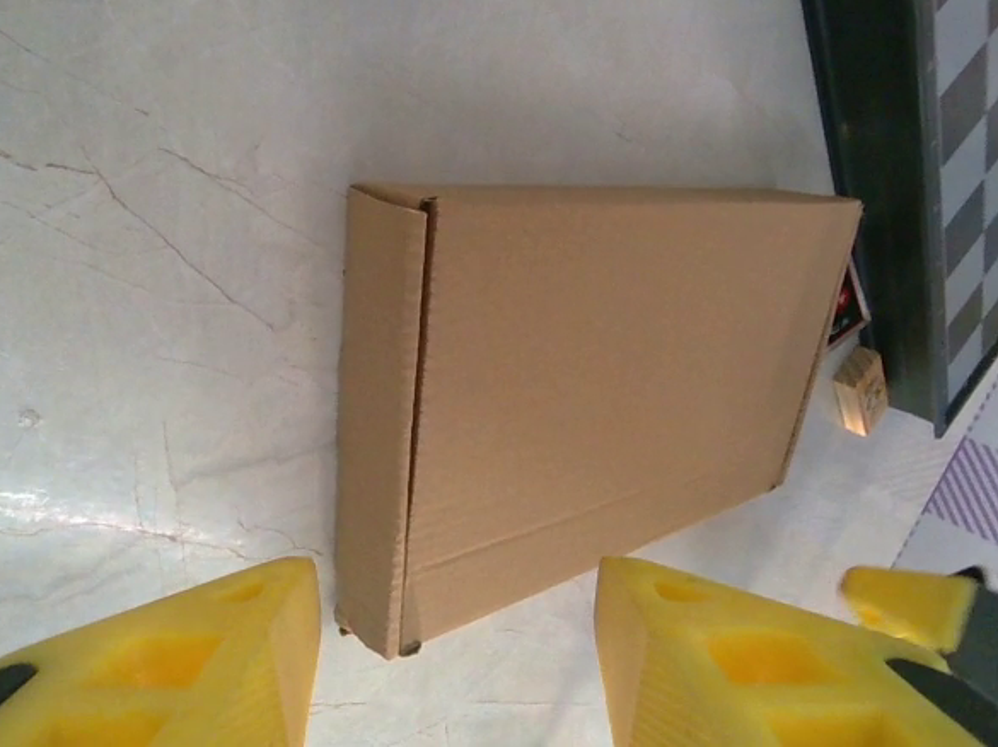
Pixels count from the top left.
(1) Tell me the along-axis distance from the gripper's tips to the black-and-grey checkered board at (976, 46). I need it in centimetres. Number only.
Solution: 24.6
(2) Tell me the along-axis distance from the gripper's tips to the box at (577, 364). I need it in centimetres. Number only.
Solution: 11.5
(3) Q: lateral offset of the black-and-grey checkered board from the end effector's fingertips. I need it in centimetres.
Solution: right: 22.7
(4) How far is the box at (577, 364) displaced sideways from the gripper fingers in centimetres?
Solution: right: 3.8
